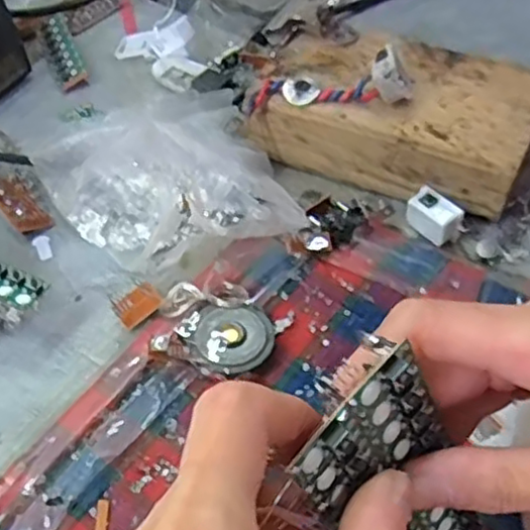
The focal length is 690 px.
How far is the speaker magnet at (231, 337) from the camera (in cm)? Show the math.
Edges: (185, 342), (275, 341)
Physical size ≈ 4.1 cm
Apparent size = √((275 - 185)² + (342 - 341)²) = 90 px
Depth = focal length × physical size / apparent size = 690 × 4.1 / 90 = 31.4 cm
